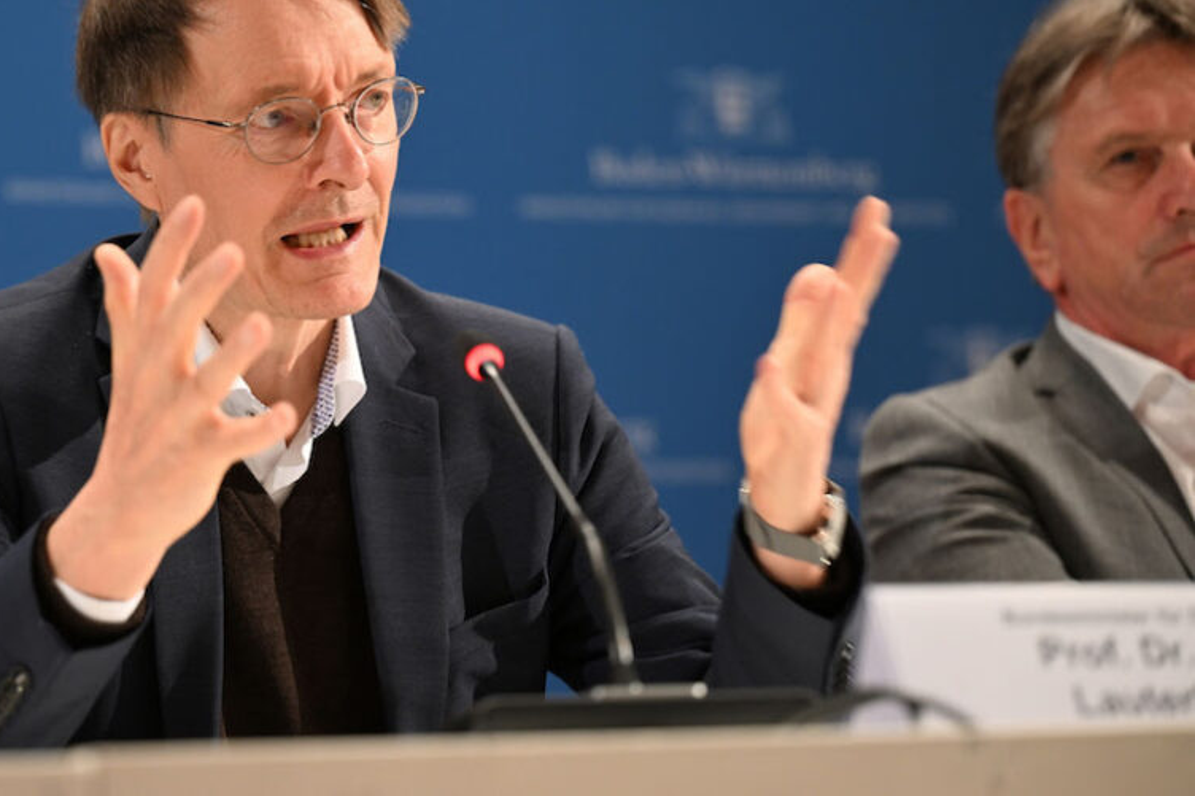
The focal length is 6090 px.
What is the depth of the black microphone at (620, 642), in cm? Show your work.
Opposite edges: (477, 343), (638, 683)
Physical span parallel to the image plane ≈ 23.2 cm
Span in pixels = √((638 − 477)² + (683 − 343)²) = 376 px
Depth = focal length × physical span ÷ span in pixels = 6090 × 23.2 ÷ 376 = 375.8 cm
